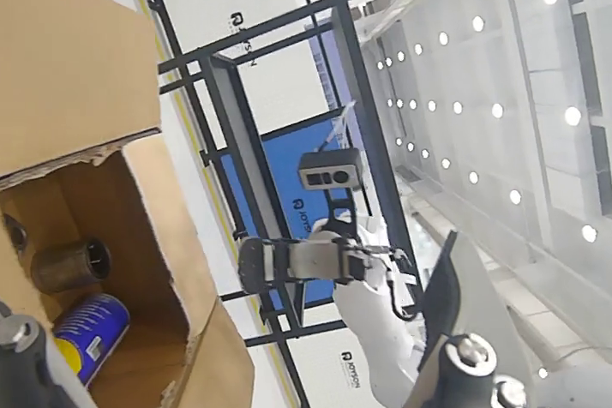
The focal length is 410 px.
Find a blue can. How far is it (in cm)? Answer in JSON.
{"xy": [87, 335], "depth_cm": 39.7}
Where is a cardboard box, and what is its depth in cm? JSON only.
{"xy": [186, 357], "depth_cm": 40.3}
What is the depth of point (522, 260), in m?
5.406
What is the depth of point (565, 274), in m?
4.952
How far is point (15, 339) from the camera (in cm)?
7.5
